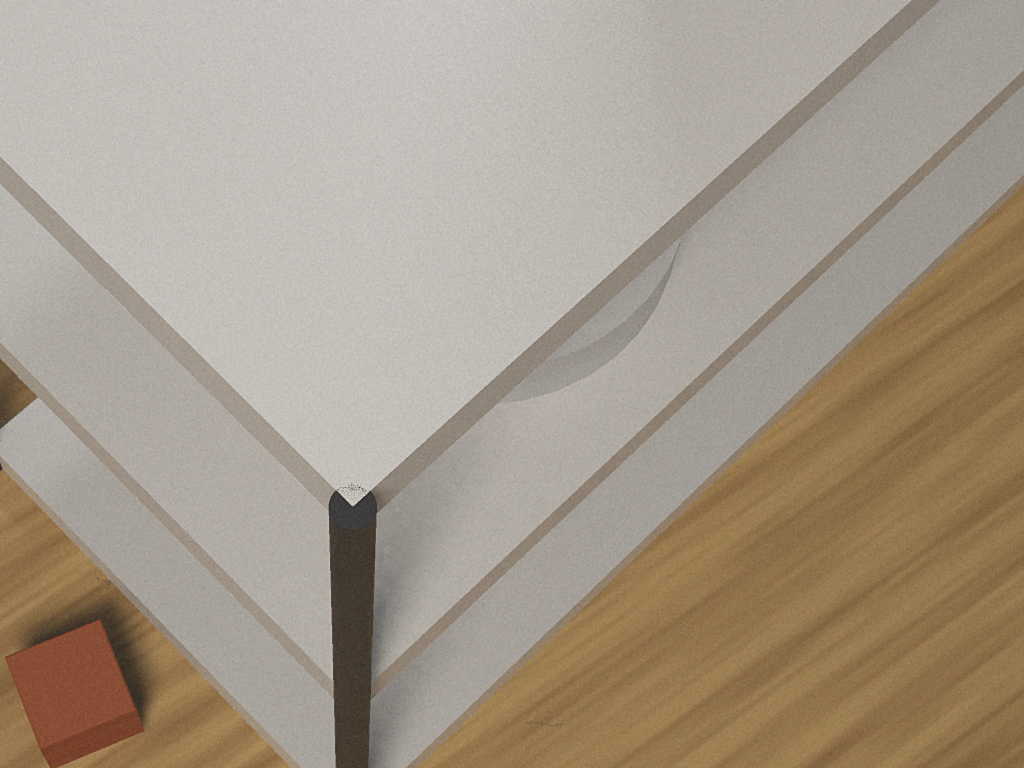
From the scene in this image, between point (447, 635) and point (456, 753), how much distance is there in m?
0.037

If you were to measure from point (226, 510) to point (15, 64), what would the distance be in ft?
0.515

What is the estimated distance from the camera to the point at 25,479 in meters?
0.736

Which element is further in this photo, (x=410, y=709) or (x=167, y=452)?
(x=410, y=709)

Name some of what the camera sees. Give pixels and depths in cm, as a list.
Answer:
- block (74,694): 69.9 cm

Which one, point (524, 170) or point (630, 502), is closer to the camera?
point (524, 170)

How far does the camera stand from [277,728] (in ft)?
2.338

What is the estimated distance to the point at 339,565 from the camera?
452 mm

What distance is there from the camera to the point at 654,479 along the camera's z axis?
0.749 m

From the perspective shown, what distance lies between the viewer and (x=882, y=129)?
0.632m

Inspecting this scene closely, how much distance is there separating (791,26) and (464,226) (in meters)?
0.079

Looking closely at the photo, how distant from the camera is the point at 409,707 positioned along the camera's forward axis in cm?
71.7

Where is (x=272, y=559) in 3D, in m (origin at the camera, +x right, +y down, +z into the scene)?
(-0.058, 0.043, 0.578)

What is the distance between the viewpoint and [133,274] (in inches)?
17.48

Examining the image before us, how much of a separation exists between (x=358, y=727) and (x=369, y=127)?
0.177m

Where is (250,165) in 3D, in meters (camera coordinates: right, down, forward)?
(-0.050, -0.042, 0.454)

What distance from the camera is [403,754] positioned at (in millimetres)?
712

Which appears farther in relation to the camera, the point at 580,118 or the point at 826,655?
the point at 826,655
